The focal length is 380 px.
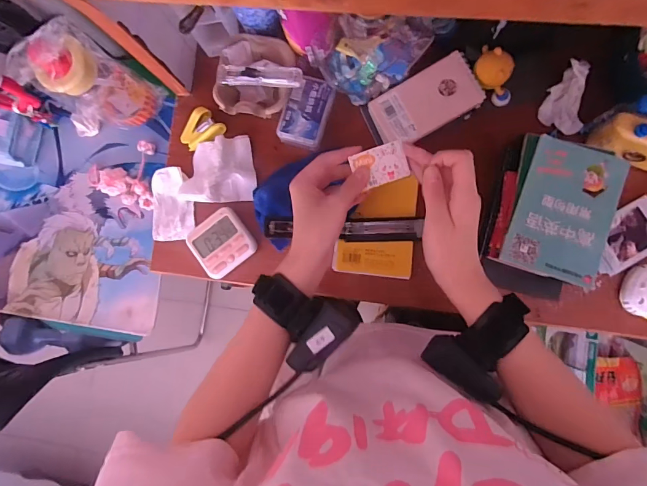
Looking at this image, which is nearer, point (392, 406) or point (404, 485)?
point (404, 485)

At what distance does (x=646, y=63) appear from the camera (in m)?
0.45

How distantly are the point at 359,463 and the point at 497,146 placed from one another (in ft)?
1.61

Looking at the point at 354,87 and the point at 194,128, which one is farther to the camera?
the point at 194,128

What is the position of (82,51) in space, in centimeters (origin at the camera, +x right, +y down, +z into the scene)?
(-31.2, -24.7, 48.9)

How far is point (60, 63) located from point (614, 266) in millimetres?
740

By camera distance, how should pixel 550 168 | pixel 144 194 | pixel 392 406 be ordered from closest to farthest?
pixel 392 406, pixel 550 168, pixel 144 194

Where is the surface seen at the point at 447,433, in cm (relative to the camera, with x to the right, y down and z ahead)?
(8.1, 12.5, 24.9)

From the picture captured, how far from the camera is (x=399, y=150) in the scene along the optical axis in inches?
14.86

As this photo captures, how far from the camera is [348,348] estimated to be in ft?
1.40

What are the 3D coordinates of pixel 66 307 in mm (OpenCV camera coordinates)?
(-443, 111, 651)

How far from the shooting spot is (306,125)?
51.5 cm

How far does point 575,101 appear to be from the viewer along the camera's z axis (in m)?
0.48

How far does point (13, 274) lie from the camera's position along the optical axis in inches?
26.47

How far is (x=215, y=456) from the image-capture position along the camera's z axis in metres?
0.30

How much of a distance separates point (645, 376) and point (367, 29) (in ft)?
3.54

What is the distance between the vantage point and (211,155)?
20.97 inches

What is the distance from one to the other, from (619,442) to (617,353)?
891 mm

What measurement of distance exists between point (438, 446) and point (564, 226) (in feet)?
0.97

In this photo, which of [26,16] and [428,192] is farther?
[26,16]

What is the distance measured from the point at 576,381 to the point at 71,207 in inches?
30.34

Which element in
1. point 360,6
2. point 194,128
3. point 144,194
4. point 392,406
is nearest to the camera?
point 360,6

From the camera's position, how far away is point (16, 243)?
674 millimetres
